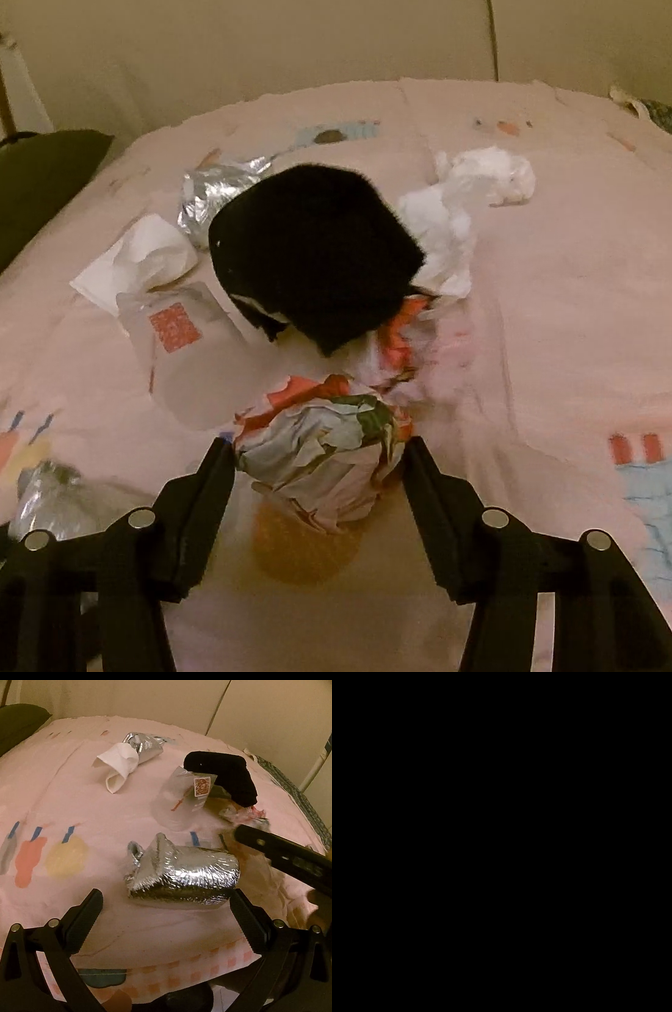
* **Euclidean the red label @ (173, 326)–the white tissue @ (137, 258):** 13 cm.
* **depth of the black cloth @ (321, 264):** 13 cm.
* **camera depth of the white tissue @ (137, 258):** 23 cm.
